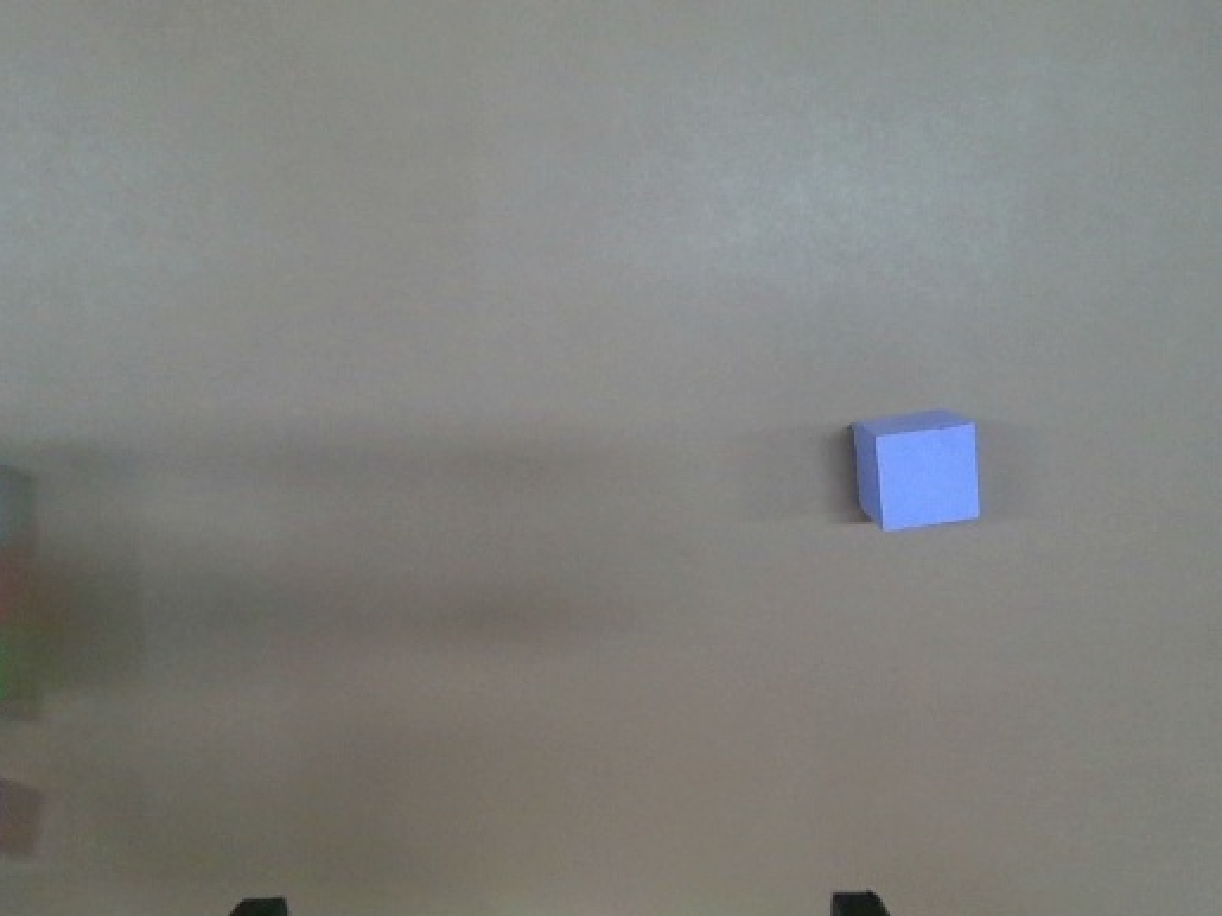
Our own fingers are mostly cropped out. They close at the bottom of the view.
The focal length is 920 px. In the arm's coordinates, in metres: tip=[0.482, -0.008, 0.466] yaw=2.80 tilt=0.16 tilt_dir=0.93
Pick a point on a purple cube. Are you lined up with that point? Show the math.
Purple cube: pixel (914, 466)
Going straight down, the gripper lands at: (634, 472)
Gap right in the image ≈ 0.170 m
Gap up in the image ≈ 0.012 m
Image right, in the arm's axes = (cos(yaw), sin(yaw)) = (cos(2.80), sin(2.80)) = (-0.942, 0.335)
Image up, in the arm's axes = (-sin(yaw), cos(yaw)) = (-0.335, -0.942)
Move = gap right * image right + gap up * image up = 0.170 * (-0.942, 0.335) + 0.012 * (-0.335, -0.942) = (-0.164, 0.046) m
New position = tip + move = (0.482, -0.008) + (-0.164, 0.046) = (0.318, 0.038) m
Length of the move = sqrt((-0.164)^2 + 0.046^2) = 0.170 m
Lined up (within 0.02 m)? 0.170 >= 0.02, so no
